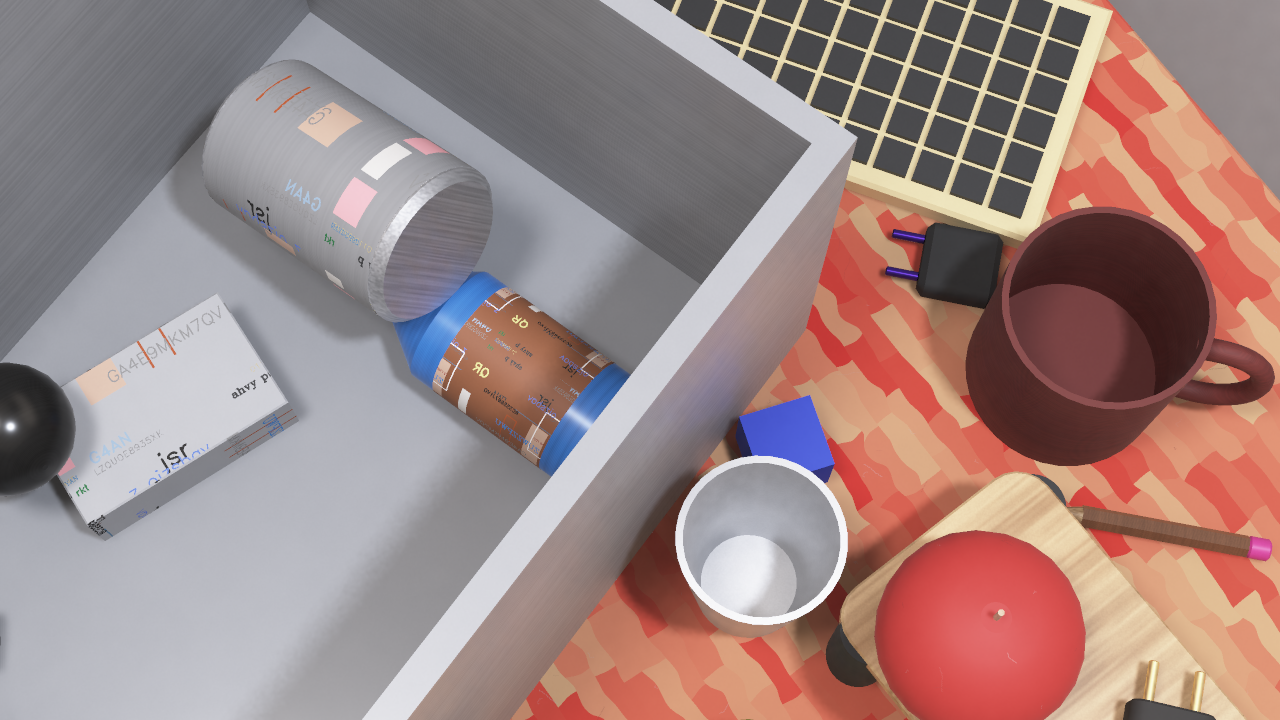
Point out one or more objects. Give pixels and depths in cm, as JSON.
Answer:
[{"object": "bottle", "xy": [511, 369], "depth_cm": 85.5}, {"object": "pencil", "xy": [1173, 532], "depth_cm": 88.7}]

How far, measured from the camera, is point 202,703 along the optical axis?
0.867m

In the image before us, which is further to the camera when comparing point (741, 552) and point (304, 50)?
point (304, 50)

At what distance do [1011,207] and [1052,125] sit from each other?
4.7cm

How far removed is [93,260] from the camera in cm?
92.9

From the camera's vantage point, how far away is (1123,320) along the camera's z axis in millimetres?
922

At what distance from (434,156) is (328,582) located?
201 mm

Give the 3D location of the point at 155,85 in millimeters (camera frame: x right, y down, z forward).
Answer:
(-215, -122, 880)

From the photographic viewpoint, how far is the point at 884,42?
3.118 feet

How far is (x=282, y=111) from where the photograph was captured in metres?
0.834

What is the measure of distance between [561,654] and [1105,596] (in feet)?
0.776

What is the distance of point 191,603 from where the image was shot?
34.67 inches

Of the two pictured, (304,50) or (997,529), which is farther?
(304,50)

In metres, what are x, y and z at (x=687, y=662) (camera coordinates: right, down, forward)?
(0.021, 0.134, 0.877)

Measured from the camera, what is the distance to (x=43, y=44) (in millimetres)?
781

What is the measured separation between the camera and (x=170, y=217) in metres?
0.936

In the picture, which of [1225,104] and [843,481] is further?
[1225,104]

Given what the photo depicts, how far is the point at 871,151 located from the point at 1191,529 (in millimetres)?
227
